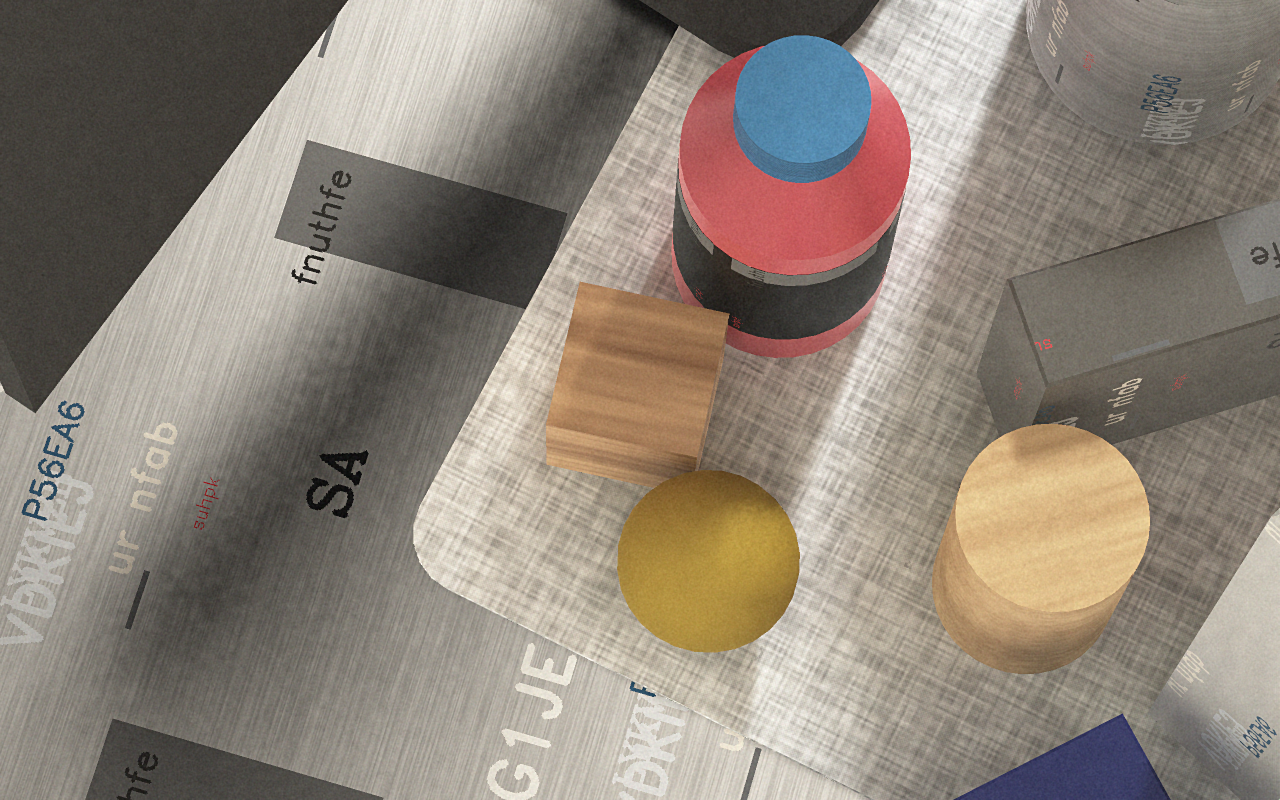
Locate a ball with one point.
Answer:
(708, 561)

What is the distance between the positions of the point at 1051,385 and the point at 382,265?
17.9 centimetres

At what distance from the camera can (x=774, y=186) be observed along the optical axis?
0.919m

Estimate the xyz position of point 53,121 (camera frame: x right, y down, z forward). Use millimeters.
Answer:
(-112, -53, 787)

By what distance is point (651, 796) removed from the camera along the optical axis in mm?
973

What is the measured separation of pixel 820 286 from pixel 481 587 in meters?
0.111

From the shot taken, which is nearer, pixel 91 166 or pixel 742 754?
pixel 91 166

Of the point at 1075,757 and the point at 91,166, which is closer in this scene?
the point at 91,166

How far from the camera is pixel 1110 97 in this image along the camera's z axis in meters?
0.994

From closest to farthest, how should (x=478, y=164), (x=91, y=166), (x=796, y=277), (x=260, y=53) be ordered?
(x=91, y=166) → (x=260, y=53) → (x=796, y=277) → (x=478, y=164)

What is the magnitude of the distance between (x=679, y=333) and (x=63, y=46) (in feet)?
0.779

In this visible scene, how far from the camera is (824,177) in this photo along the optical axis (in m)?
0.915

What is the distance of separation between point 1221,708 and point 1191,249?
10.4 cm

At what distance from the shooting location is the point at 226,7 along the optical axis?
0.842 m

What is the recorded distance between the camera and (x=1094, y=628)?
955mm

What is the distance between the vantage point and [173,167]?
874 millimetres

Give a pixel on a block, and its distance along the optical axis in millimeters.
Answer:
[635,386], 964 millimeters

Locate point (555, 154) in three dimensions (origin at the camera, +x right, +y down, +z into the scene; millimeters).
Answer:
(-21, -61, 1019)

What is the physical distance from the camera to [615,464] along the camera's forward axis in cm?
98.1
